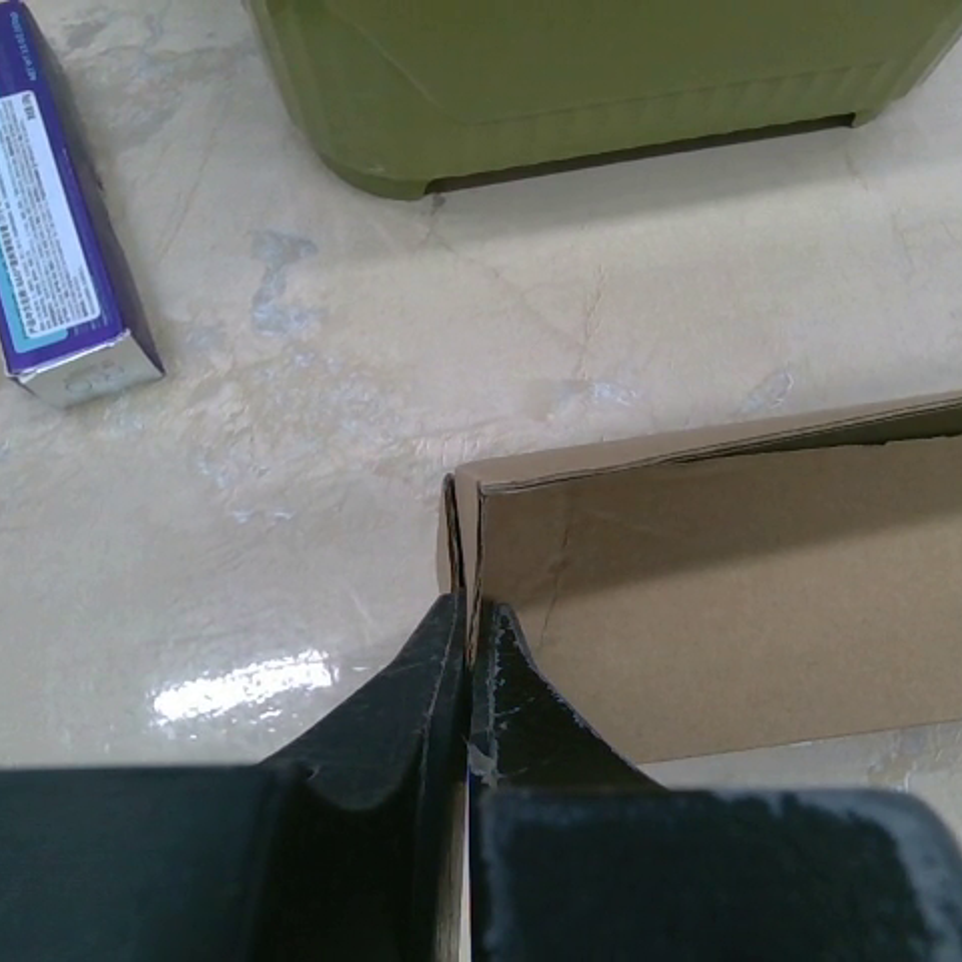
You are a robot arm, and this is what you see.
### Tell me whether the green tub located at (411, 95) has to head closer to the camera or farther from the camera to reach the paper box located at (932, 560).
closer

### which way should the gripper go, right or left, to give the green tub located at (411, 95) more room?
right

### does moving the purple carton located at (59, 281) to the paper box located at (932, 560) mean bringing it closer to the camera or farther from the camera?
closer

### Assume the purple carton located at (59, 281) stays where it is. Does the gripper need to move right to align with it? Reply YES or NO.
NO

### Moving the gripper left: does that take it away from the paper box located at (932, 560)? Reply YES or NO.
YES

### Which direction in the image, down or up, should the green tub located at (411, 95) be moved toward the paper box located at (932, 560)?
down

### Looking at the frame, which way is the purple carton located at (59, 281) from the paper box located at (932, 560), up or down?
up

